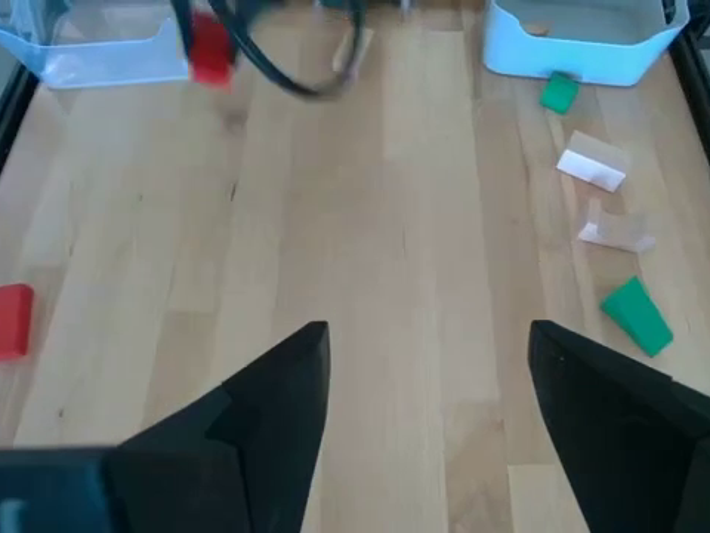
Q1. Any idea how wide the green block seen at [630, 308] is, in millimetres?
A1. About 34 millimetres

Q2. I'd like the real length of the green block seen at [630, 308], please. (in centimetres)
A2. About 6.1 centimetres

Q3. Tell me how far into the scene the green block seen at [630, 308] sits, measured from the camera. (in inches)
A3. About 15.9 inches

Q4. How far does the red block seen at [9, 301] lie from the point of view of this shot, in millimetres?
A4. About 401 millimetres

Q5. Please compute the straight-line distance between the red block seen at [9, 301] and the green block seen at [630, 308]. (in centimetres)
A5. About 52.9 centimetres

